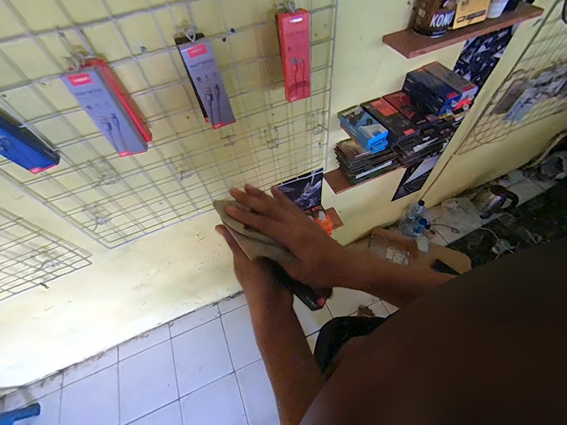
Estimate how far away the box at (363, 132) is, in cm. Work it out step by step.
Edge pixels: (343, 110), (385, 148)
Actual size ≈ 16.4 cm
Size in the image = √((385 - 343)² + (148 - 110)²) = 57 px
Focal length ≈ 240 px
Depth = focal length · actual size / size in the image = 240 · 16.4 / 57 = 69.1 cm
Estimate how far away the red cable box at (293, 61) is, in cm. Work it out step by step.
Edge pixels: (292, 11), (292, 102)
Actual size ≈ 18.0 cm
Size in the image = 102 - 11 = 91 px
Depth = focal length · actual size / size in the image = 240 · 18.0 / 91 = 47.5 cm
